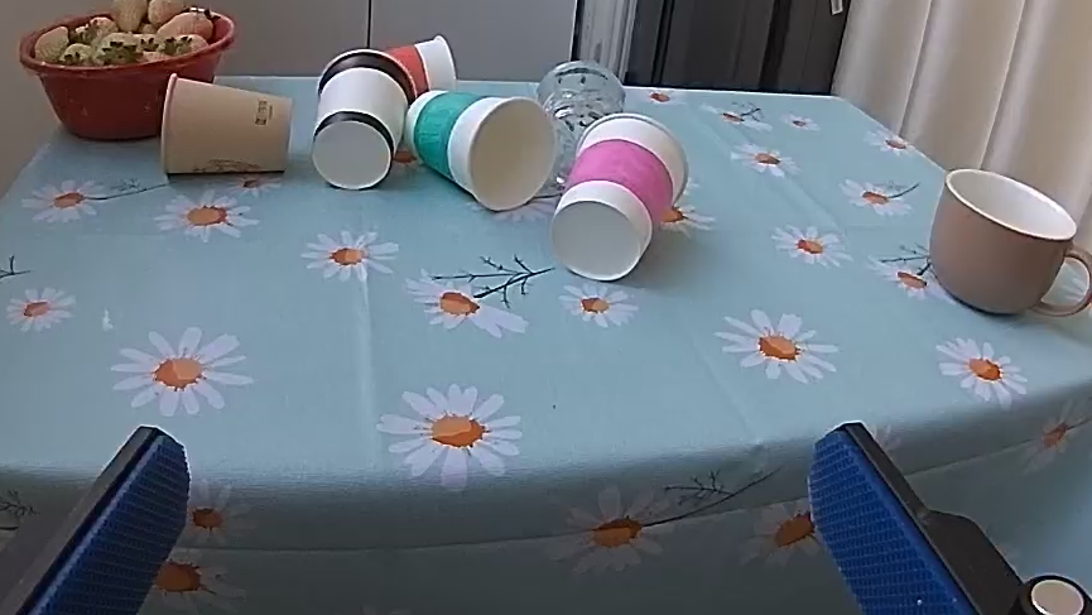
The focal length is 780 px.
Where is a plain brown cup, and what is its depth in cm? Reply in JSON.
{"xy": [229, 126], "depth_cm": 49.4}
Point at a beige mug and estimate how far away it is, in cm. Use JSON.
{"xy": [1000, 239], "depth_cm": 40.9}
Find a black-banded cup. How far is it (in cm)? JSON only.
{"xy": [356, 116], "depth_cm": 49.7}
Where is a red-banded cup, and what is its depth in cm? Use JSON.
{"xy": [418, 65], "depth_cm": 59.1}
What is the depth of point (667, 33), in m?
1.503
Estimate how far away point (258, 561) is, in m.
0.300
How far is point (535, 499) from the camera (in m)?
0.309
